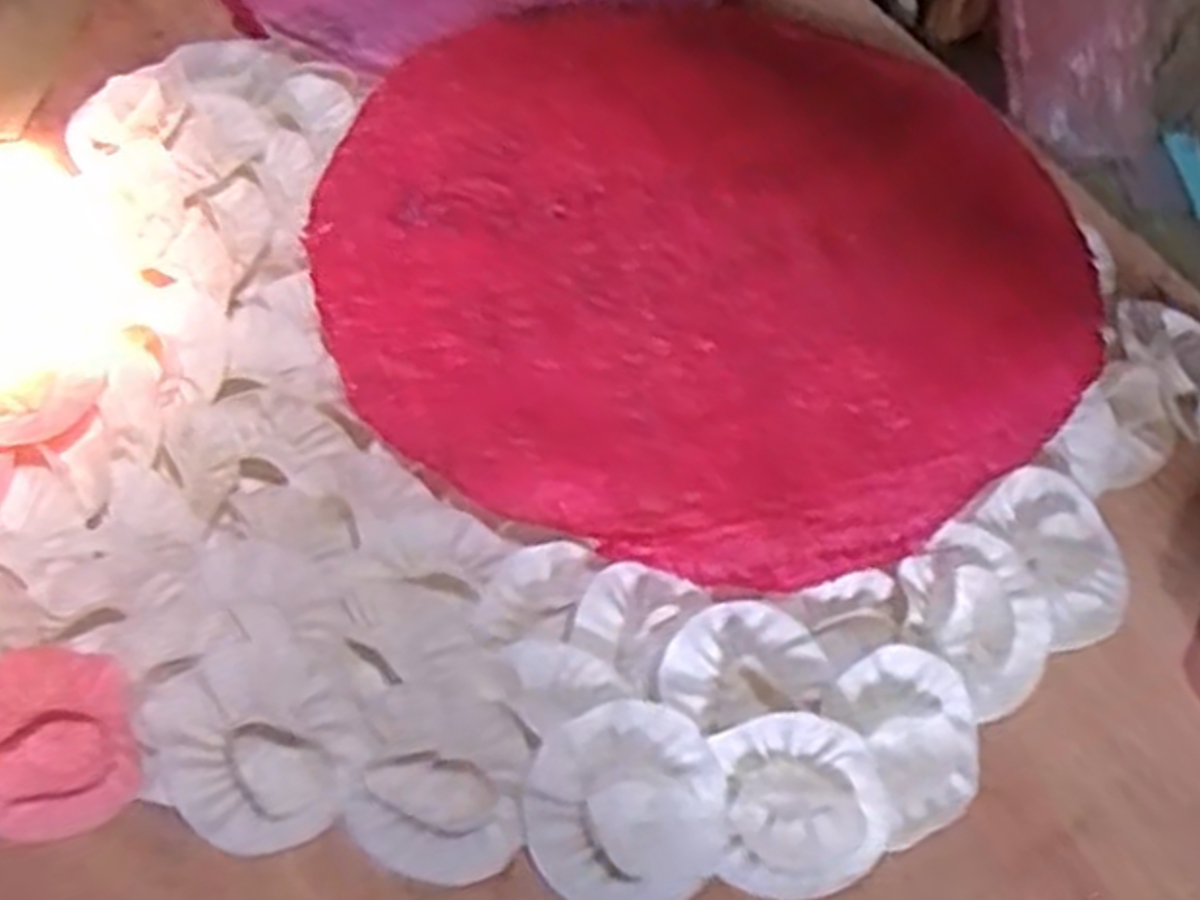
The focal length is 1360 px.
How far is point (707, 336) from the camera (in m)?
0.612
